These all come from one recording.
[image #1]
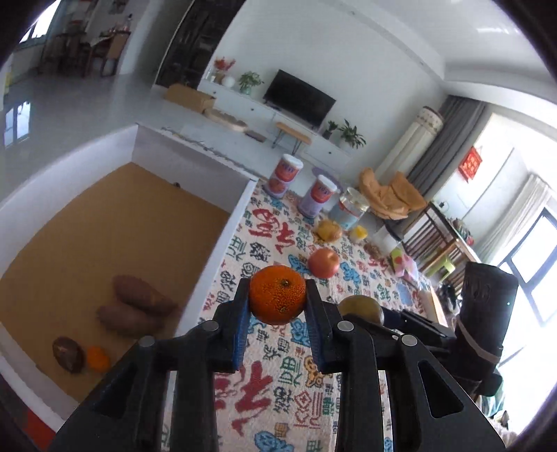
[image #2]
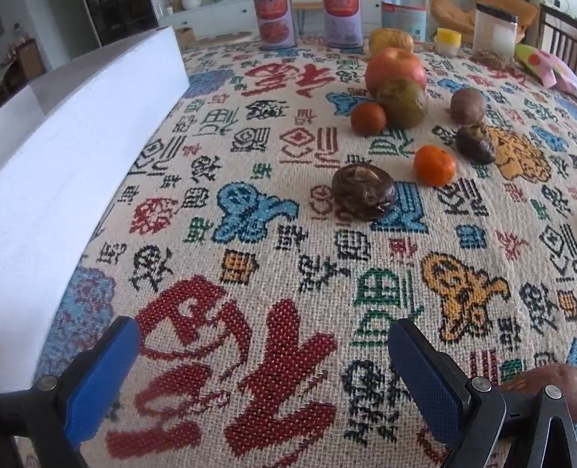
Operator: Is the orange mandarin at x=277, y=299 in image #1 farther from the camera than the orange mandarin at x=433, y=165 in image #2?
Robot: no
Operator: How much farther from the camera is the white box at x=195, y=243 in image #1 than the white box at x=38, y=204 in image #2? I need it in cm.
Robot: 21.2
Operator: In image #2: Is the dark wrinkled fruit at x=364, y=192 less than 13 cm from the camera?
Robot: no
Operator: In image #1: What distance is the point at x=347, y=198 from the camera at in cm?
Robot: 62.0
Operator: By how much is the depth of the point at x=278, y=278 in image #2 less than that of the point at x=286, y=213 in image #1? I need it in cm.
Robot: 42.9
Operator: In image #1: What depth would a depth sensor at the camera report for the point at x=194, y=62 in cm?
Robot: 223.2
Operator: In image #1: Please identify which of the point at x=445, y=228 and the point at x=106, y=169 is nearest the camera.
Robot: point at x=106, y=169
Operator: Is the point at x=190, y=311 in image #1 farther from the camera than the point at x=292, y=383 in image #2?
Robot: yes
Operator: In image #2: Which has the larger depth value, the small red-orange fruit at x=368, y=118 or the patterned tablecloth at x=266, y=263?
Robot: small red-orange fruit
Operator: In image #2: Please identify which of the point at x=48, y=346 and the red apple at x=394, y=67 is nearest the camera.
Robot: point at x=48, y=346
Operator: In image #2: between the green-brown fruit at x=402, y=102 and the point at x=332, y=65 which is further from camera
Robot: point at x=332, y=65
